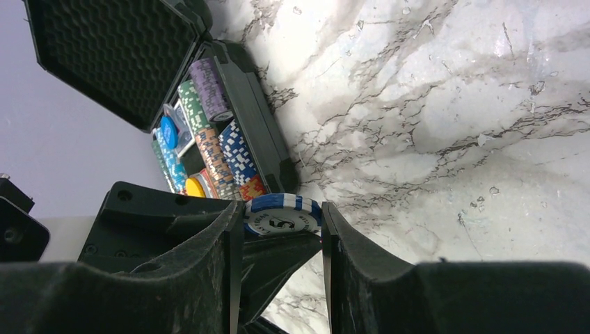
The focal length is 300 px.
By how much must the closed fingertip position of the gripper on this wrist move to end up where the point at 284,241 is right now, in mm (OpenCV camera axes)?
(-1, 19, 10)

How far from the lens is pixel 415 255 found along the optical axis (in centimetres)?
27.8

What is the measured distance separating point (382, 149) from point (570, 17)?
0.15m

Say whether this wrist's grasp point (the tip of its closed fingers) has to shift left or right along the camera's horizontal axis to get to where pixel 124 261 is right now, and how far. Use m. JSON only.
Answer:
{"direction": "left", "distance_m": 0.085}

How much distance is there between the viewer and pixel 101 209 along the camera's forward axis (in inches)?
6.75

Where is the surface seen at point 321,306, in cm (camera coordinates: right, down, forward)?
(3.4, 19.1, 41.6)

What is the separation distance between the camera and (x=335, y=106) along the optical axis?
0.30m

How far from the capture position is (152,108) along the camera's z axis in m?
0.53

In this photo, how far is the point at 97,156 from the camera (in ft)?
2.32

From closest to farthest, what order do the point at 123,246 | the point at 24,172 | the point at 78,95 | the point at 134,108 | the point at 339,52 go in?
1. the point at 123,246
2. the point at 339,52
3. the point at 134,108
4. the point at 24,172
5. the point at 78,95

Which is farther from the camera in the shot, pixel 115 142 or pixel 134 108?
pixel 115 142

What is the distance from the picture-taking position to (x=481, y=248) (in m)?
0.23

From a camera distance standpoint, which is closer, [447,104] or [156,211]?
[156,211]

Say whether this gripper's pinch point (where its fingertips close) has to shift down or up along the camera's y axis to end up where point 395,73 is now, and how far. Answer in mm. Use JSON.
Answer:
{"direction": "up", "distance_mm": 96}

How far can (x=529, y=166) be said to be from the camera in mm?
193

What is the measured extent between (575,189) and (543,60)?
79mm

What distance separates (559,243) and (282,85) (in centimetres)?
28.1

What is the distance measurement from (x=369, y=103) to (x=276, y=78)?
0.13 m

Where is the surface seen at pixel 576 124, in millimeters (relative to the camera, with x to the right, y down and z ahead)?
(160, -25, 171)

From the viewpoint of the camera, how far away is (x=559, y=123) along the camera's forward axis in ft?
0.58

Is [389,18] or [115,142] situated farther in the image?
[115,142]

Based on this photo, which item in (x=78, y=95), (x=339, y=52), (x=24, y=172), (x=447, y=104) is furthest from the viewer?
(x=78, y=95)

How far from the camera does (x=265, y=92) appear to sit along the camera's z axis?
0.37m

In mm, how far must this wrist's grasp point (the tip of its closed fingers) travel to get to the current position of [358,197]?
175

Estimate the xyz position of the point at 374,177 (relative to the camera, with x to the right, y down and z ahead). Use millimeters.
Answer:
(74, 8, 287)

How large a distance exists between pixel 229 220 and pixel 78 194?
0.74 metres

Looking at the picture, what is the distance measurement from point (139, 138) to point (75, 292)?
2.700ft
